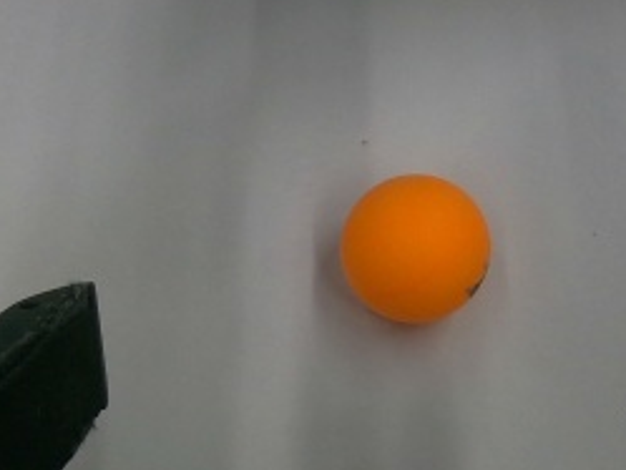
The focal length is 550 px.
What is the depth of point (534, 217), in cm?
17.0
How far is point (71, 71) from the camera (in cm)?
19.6
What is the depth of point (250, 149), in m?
0.183
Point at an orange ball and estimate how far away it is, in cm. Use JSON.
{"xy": [416, 245], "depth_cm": 13.5}
